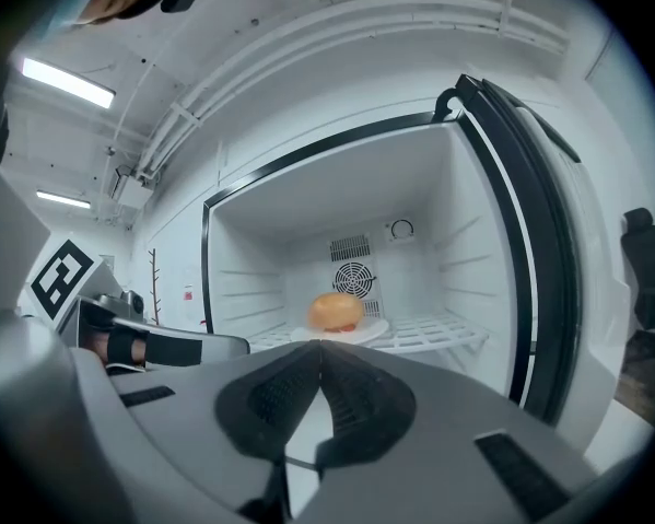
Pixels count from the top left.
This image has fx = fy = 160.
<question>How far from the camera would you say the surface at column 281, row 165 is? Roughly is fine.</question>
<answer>About 191 mm</answer>
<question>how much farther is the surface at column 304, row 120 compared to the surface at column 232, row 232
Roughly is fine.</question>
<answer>About 751 mm</answer>
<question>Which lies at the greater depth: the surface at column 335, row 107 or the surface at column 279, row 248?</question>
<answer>The surface at column 335, row 107</answer>
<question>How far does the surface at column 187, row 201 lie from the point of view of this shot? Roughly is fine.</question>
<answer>About 1470 mm</answer>
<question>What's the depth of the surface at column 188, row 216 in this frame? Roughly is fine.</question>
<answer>About 1413 mm</answer>
